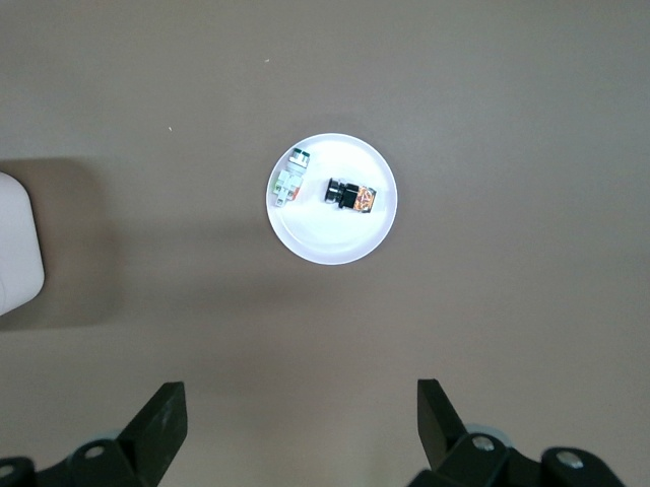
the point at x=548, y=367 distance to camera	0.613m
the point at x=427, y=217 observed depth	0.576m
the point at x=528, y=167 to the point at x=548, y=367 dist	0.314m
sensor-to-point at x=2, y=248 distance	0.502m
